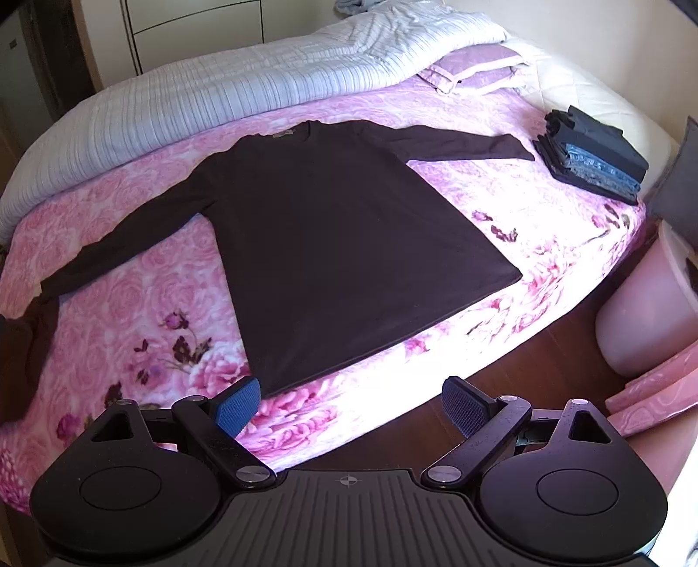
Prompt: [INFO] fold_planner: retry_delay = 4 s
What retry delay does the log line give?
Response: 4 s

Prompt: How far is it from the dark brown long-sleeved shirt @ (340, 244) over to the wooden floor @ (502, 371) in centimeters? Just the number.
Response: 77.6

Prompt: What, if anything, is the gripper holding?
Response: Nothing; it is empty.

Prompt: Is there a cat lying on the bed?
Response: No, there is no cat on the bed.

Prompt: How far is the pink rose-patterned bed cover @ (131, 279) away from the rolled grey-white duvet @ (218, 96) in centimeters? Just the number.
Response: 59.1

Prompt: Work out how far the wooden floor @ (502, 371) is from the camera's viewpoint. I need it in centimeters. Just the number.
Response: 100.8

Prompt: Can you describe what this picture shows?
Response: A two-jawed gripper faces a bed with a pink floral cover, where a dark long-sleeved shirt is spread out near a rolled pale duvet, pillows and a stack of folded dark clothes.

